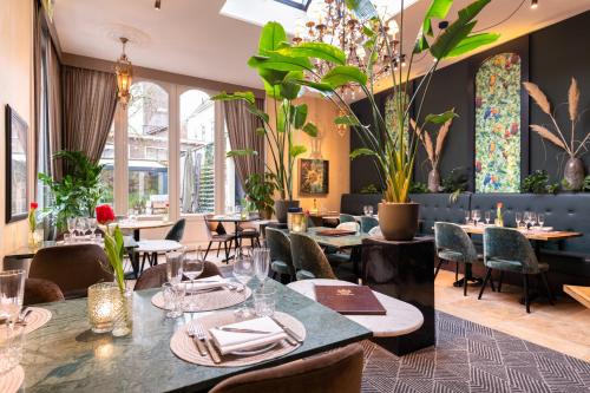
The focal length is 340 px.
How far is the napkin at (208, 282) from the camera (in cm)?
151.2
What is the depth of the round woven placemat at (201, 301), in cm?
134.2
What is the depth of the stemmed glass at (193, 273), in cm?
138.4
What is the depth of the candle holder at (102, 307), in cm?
105.8
